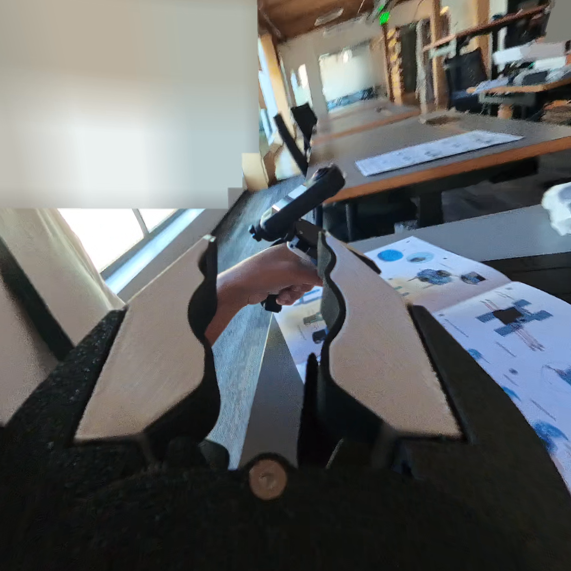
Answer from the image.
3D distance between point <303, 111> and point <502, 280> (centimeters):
313.0
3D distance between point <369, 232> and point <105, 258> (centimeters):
187.3
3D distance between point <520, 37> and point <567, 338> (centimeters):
429.3
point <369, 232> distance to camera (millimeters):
1538
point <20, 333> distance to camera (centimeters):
26.5
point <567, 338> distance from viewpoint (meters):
0.327
